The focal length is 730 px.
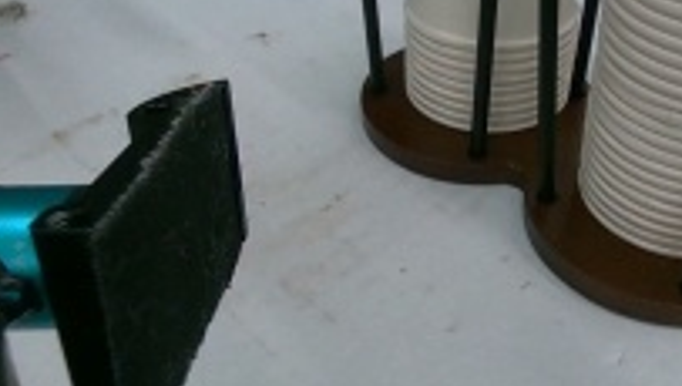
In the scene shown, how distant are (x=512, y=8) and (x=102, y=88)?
0.697 ft

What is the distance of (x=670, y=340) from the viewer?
0.232m

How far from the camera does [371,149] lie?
0.324 metres

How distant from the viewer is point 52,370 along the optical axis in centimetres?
25.1

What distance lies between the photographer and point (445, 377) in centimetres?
23.2

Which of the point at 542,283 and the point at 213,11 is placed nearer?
the point at 542,283

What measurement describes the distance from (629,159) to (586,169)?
0.093ft

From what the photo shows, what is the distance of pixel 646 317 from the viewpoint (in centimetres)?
23.6

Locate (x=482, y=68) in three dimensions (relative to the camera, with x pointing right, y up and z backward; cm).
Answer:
(5.3, 4.7, -26.9)

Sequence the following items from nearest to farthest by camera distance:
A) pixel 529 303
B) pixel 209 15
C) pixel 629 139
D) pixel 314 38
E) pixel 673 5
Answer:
pixel 673 5
pixel 629 139
pixel 529 303
pixel 314 38
pixel 209 15

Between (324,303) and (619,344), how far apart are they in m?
0.101

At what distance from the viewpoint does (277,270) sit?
274 mm

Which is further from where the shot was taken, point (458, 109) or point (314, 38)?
point (314, 38)

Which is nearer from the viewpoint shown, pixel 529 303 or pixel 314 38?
pixel 529 303

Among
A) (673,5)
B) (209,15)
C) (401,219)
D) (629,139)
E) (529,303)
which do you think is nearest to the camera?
(673,5)

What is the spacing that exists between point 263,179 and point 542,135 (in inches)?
4.74

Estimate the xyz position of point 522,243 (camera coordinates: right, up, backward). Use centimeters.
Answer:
(6.9, -1.9, -27.2)

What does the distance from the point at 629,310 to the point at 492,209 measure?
0.070 meters

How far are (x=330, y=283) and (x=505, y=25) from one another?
11.9 cm

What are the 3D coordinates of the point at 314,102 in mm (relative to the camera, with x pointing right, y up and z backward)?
(-12, 44, -355)

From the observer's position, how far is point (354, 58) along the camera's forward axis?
15.08 inches

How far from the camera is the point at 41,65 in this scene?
1.317 feet

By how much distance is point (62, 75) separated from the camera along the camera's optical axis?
0.392 m
